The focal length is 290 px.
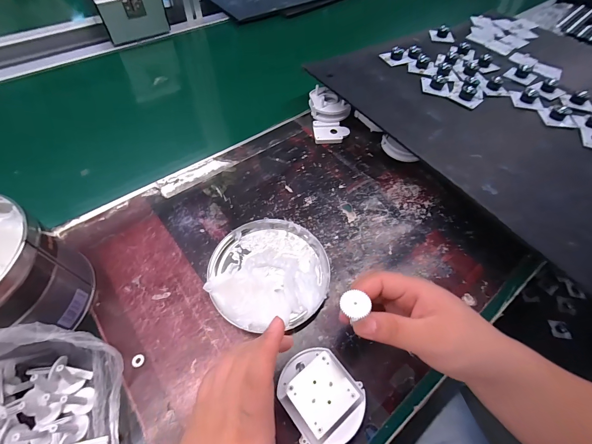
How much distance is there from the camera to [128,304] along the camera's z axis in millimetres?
300

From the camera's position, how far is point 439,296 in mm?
211

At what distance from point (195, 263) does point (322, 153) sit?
0.239 m

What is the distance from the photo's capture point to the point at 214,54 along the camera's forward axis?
767 mm

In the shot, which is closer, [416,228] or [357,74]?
[416,228]

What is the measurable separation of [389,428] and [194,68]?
90.3cm

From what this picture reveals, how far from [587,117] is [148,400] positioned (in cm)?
65.6

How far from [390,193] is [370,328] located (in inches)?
9.32

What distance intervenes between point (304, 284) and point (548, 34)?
82.4 cm

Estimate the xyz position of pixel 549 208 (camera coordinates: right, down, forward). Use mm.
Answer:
(283, -15, 325)

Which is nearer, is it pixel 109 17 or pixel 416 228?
pixel 416 228

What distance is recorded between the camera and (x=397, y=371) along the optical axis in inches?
10.75

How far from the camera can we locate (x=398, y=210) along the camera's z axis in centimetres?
38.0

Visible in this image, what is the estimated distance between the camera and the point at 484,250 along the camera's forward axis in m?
0.351

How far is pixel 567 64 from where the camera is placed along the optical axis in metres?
0.628

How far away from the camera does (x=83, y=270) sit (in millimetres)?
299

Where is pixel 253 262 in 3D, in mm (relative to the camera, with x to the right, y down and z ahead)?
(-48, 45, 330)

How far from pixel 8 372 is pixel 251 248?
232 millimetres

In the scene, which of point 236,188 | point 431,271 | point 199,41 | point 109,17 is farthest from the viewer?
point 199,41

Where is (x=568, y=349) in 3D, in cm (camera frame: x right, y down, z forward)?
(67.4, 31.6, 72.2)

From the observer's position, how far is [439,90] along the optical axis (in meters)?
0.451

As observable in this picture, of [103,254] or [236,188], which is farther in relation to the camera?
[236,188]

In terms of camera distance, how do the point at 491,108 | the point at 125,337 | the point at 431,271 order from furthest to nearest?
the point at 491,108
the point at 431,271
the point at 125,337
